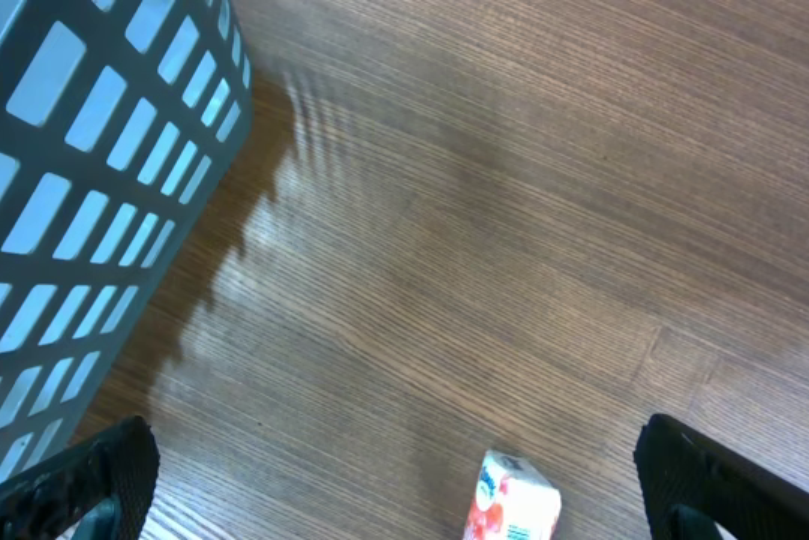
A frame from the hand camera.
**Question:** Is the gripper currently to the right of the grey plastic lattice basket at x=87, y=105, so that it must move left?
**Answer:** Yep.

**Question:** What forward advance puts the fingertips level with the grey plastic lattice basket at x=87, y=105? Say it as you would aloud.
**Answer:** Eight centimetres.

**Question:** Using the camera on my hand, how far up or down is the grey plastic lattice basket at x=87, y=105 from where I point? Say it as you would aloud.
**Answer:** Up: five centimetres.

